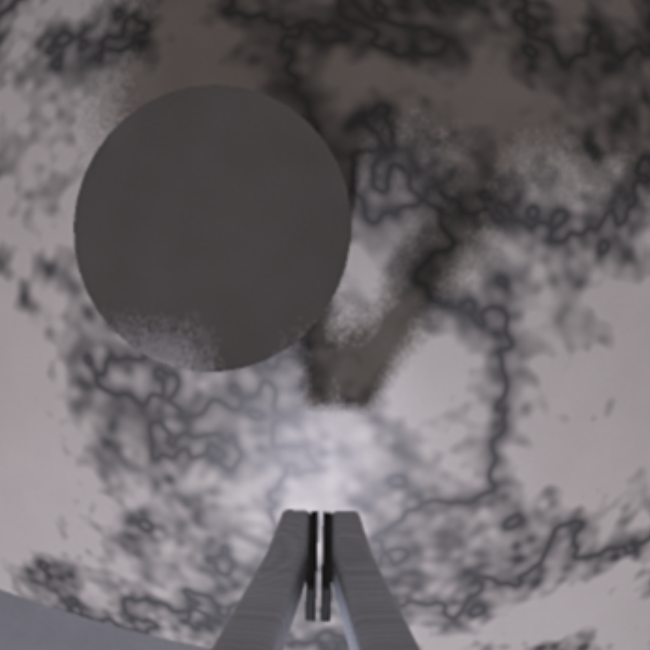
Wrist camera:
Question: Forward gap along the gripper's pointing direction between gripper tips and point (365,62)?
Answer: 3.9 cm

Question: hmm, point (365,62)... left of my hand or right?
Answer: right

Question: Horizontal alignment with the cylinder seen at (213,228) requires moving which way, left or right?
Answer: left

